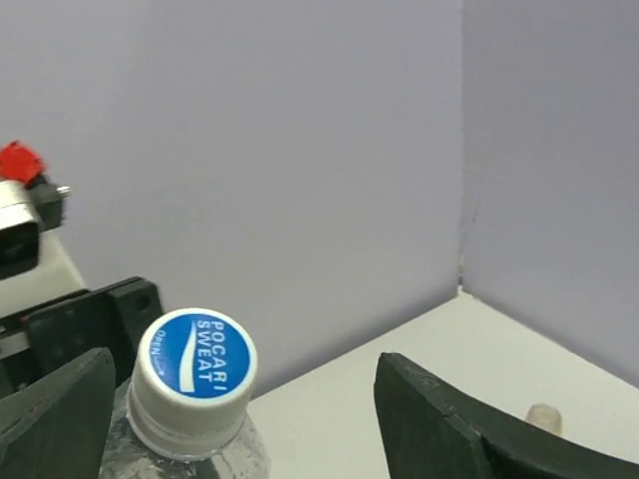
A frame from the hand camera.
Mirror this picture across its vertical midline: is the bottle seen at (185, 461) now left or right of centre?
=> right
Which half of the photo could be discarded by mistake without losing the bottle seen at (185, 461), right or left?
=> right
